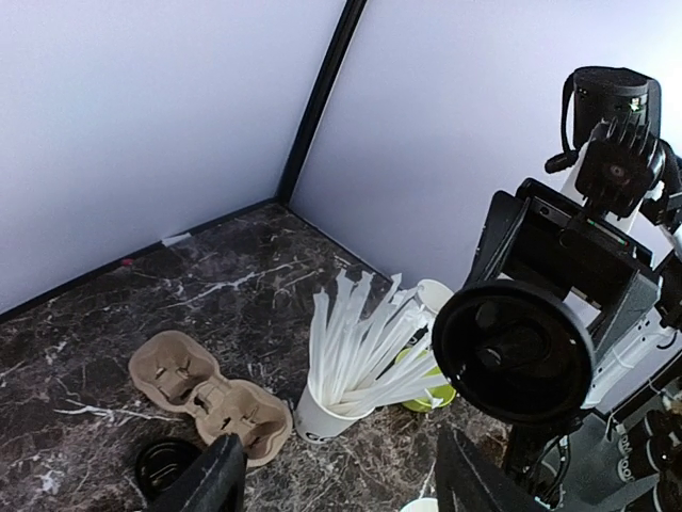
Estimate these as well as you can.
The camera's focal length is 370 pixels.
depth at point (398,94): 71 cm.
extra camera distance point (347,329) compared to point (492,333): 18 cm.
Euclidean point (293,100)–point (492,333): 70 cm.
point (465,222) z-depth: 73 cm.
Euclidean point (38,393)–point (274,261): 48 cm.
direct distance point (398,94)–point (465,222): 30 cm.
